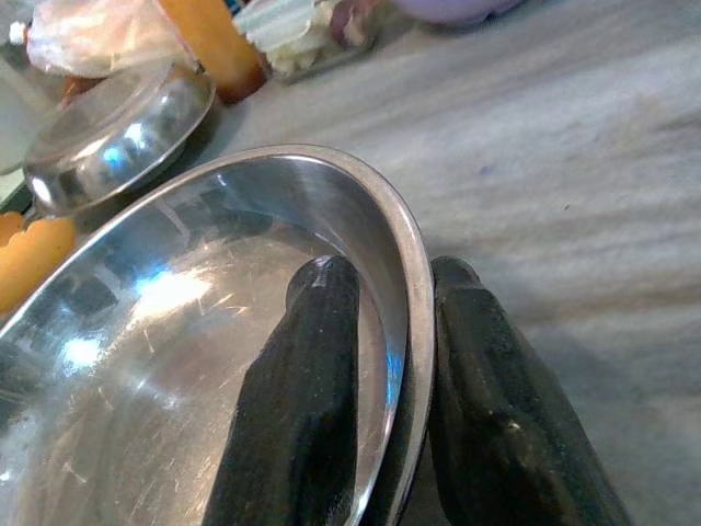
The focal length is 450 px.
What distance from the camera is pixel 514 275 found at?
120 millimetres

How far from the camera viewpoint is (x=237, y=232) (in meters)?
0.17

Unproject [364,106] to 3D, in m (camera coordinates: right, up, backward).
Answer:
(0.007, 0.081, -0.239)

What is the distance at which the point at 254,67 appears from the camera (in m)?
0.35

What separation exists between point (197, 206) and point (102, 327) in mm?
62

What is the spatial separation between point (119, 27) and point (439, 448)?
0.41m

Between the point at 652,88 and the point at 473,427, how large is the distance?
0.14m

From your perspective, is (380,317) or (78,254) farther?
(78,254)

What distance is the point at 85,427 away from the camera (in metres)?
0.16

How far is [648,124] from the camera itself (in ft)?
0.44

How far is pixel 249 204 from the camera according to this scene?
16.4 cm

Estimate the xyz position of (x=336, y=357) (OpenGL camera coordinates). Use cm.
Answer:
(-0.2, -1.5, -6.5)

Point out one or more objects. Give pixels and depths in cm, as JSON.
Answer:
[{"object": "bowl", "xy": [165, 363], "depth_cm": 16.6}]

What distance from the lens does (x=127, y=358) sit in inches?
6.72

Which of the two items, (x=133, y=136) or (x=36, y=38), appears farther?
(x=36, y=38)

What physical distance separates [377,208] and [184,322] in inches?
3.92

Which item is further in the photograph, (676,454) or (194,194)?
(194,194)

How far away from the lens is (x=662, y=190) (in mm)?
117
